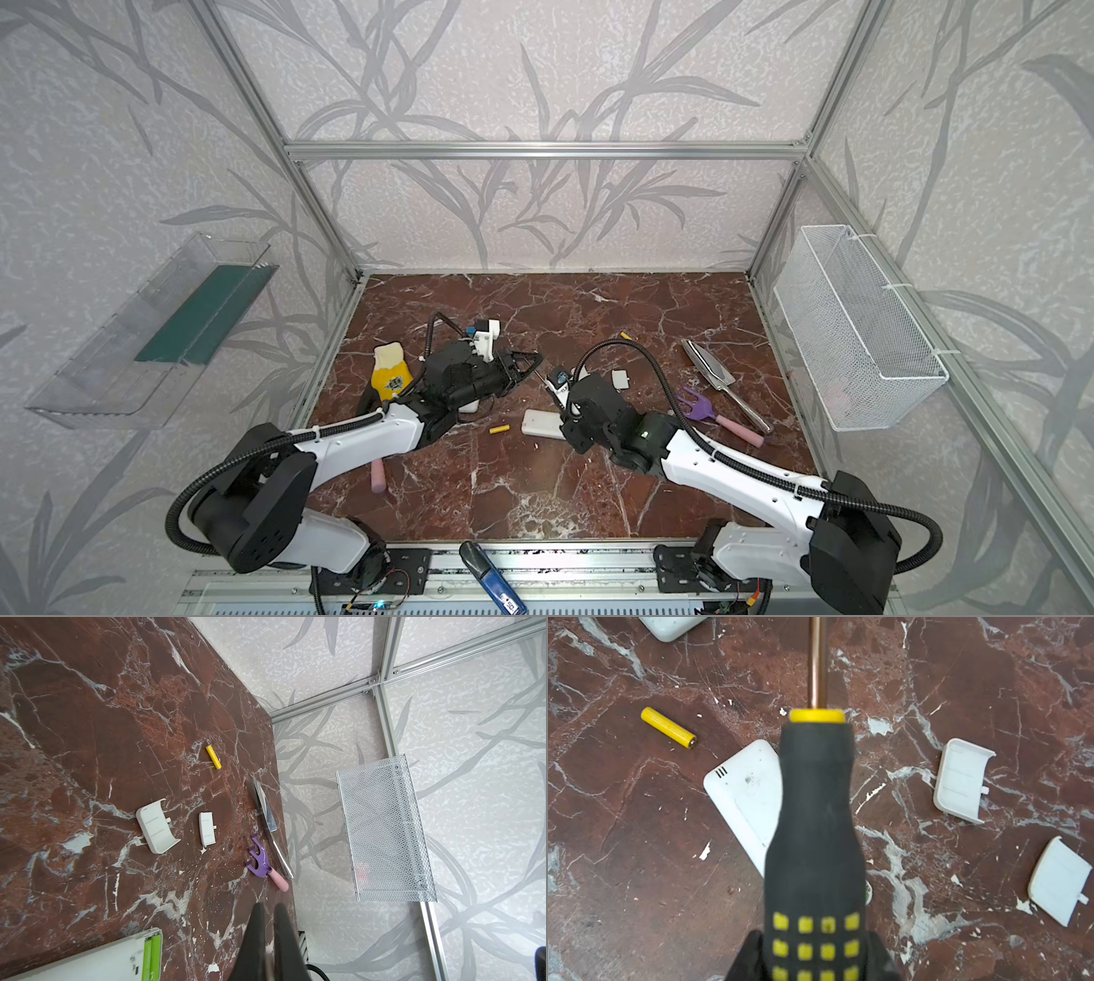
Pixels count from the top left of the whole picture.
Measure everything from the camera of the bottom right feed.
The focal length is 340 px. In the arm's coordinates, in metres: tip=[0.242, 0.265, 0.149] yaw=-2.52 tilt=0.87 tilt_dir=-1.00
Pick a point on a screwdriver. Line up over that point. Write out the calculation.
Screwdriver: pixel (817, 813)
Going straight down, the gripper lands at: (804, 947)
Offset right in the picture ≈ 0.000 m
Offset up in the picture ≈ 0.028 m
Picture right, in the arm's axes = (cos(yaw), sin(yaw)) = (cos(-2.52), sin(-2.52)) = (-0.813, -0.582)
Picture up, in the arm's axes = (-sin(yaw), cos(yaw)) = (0.582, -0.813)
Move = offset right * picture right + offset up * picture up = 0.000 * (-0.813, -0.582) + 0.028 * (0.582, -0.813) = (0.016, -0.023) m
Target = tip + move = (0.242, 0.265) + (0.016, -0.023) = (0.258, 0.242) m
Distance to move = sqrt(0.016^2 + (-0.023)^2) = 0.028 m
Already lined up (within 0.02 m)? 0.028 >= 0.02, so no
